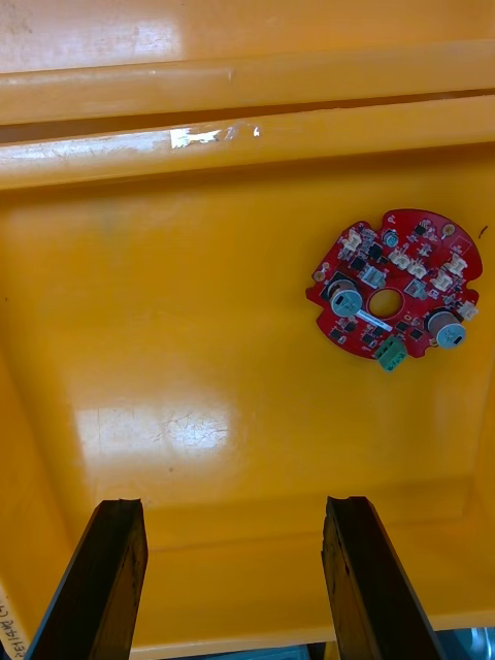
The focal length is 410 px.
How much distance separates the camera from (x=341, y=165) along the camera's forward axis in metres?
0.205

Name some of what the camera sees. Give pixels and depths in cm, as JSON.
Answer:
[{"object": "yellow bin", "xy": [205, 310], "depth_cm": 23.3}, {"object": "round red circuit board", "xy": [411, 294], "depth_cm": 22.3}, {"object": "small green connector", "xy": [392, 353], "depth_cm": 24.0}]

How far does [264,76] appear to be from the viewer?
13.4 centimetres

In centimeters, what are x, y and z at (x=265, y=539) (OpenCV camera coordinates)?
(2.1, 16.6, 30.5)

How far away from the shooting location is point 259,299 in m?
0.232

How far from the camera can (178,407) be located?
0.258 m

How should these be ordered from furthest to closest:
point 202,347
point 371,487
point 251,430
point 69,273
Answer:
point 371,487 > point 251,430 > point 202,347 > point 69,273

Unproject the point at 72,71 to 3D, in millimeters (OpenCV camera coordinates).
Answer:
(-55, -83, 134)

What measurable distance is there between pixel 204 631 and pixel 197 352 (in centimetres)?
18.9

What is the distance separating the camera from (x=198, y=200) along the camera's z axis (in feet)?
0.687

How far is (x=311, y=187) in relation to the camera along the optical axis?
0.687 ft

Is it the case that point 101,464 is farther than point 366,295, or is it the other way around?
point 101,464

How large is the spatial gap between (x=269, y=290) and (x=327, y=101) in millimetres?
110

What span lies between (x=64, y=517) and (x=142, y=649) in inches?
3.94

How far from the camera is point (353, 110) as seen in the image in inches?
5.49

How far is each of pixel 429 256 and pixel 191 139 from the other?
0.460 feet

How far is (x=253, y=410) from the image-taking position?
0.856ft

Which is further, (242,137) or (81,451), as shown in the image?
(81,451)
